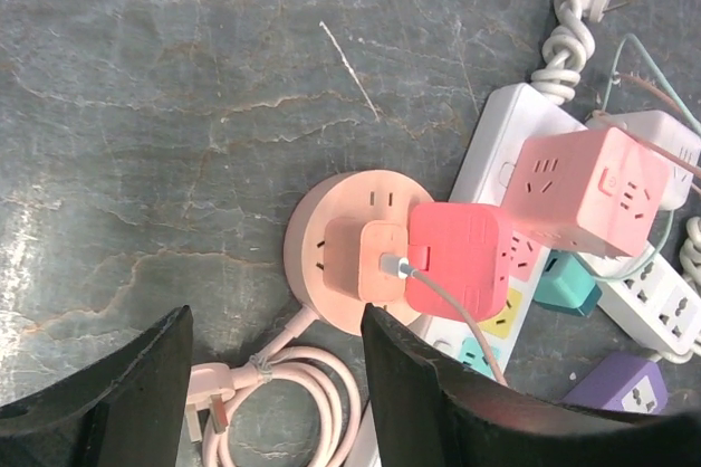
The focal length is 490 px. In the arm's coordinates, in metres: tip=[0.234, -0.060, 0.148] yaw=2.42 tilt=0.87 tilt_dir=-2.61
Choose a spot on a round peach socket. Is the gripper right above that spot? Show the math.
Round peach socket: pixel (363, 202)
Spot straight below the gripper: (195, 274)
Gap right in the image ≈ 0.092 m
Gap up in the image ≈ 0.042 m
Image right, in the arm's axes = (cos(yaw), sin(yaw)) = (cos(2.42), sin(2.42)) = (-0.751, 0.661)
Image up, in the arm's axes = (-sin(yaw), cos(yaw)) = (-0.661, -0.751)
Move = gap right × image right + gap up × image up = 0.092 × (-0.751, 0.661) + 0.042 × (-0.661, -0.751) = (-0.097, 0.029) m
Goal = tip + move = (0.234, -0.060) + (-0.097, 0.029) = (0.137, -0.031) m
Distance to move = √((-0.097)² + 0.029²) = 0.101 m
Lined up (within 0.02 m)? 0.101 ≥ 0.02, so no
